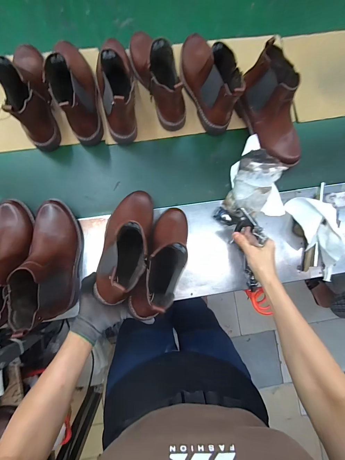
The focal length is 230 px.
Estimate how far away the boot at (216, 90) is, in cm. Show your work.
Edges: (189, 36), (226, 129)
Physical size ≈ 24.1 cm
Size in pixels = sqrt((226 - 189)^2 + (129 - 36)^2) = 100 px
Depth = focal length * physical size / size in pixels = 230 * 24.1 / 100 = 55.4 cm
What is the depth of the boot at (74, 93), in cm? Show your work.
Edges: (54, 47), (101, 141)
Physical size ≈ 24.4 cm
Size in pixels = sqrt((101 - 54)^2 + (141 - 47)^2) = 105 px
Depth = focal length * physical size / size in pixels = 230 * 24.4 / 105 = 53.4 cm
